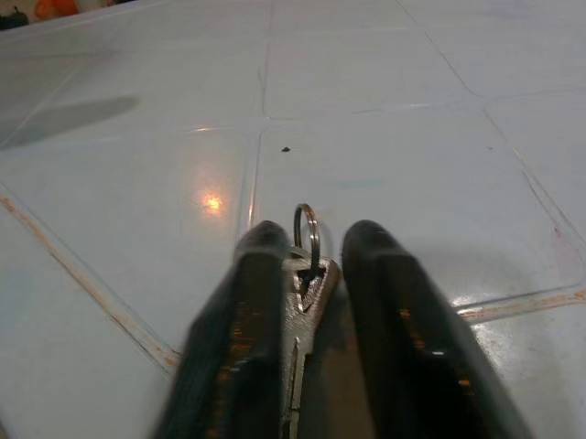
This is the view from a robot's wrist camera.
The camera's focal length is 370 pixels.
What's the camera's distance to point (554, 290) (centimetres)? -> about 10.6 centimetres
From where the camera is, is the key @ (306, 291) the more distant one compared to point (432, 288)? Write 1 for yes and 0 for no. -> 1
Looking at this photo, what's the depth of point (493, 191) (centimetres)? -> about 13.7 centimetres
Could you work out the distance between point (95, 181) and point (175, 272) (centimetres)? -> about 6.4 centimetres
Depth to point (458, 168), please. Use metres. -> about 0.148 metres
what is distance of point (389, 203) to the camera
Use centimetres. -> about 13.4 centimetres
